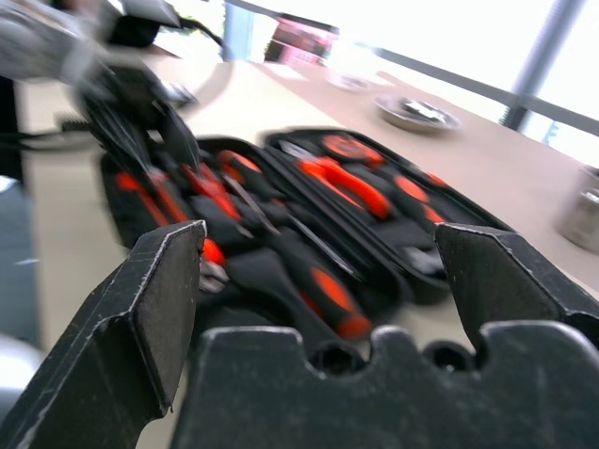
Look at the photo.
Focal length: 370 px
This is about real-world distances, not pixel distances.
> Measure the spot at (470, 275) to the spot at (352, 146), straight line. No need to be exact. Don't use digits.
Thirty-five centimetres
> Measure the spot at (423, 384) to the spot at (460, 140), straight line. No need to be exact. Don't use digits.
Sixty-eight centimetres
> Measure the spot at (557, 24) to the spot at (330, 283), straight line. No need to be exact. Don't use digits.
Eighty-six centimetres
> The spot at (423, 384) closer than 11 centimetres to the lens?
Yes
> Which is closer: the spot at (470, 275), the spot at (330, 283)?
The spot at (470, 275)
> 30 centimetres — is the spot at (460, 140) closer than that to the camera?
No
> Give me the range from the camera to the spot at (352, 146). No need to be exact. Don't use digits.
Forty-two centimetres
